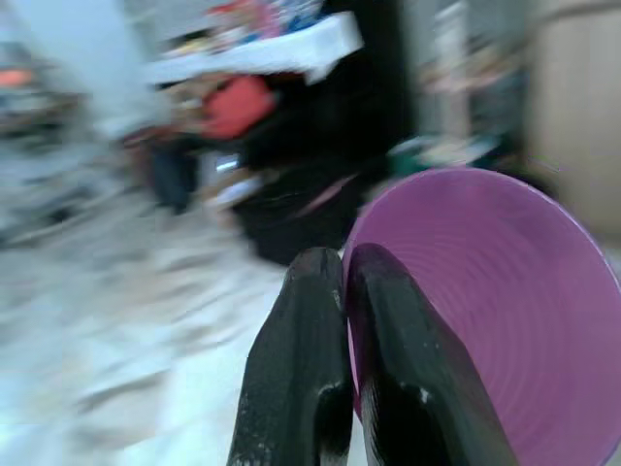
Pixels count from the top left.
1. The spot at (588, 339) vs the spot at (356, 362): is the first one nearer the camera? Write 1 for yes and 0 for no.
0
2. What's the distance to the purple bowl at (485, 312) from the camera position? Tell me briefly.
Close to 126mm.
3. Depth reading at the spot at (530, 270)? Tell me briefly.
I'd estimate 120mm.
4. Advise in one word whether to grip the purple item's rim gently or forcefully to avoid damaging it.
Gently
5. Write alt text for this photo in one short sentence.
A dark two-fingered gripper pinches the rim of a purple bowl in front of a blurry, cluttered room.
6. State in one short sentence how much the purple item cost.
I can't tell what the purple item cost from a photo.
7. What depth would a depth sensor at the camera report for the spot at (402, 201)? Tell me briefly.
It's roughly 116mm from the lens.
